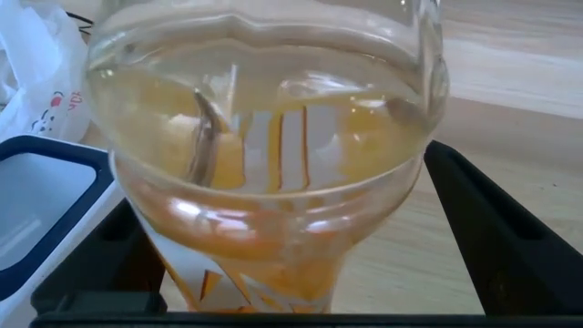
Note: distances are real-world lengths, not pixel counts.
Estimate the distance that separates the point at (364,255) and the point at (101,168). Tell me briefly. Straight line: 18.6 cm.
What distance separates the point at (364,255) from the camera? Tell me briefly. Somewhere near 22.0 cm.
Please tell me the depth of the point at (101,168) as seen from the camera. Answer in a sentence. I'd say 18.0 cm.
closer to camera: the point at (414,309) or the point at (517,18)? Answer in a sentence. The point at (414,309) is nearer the lens.
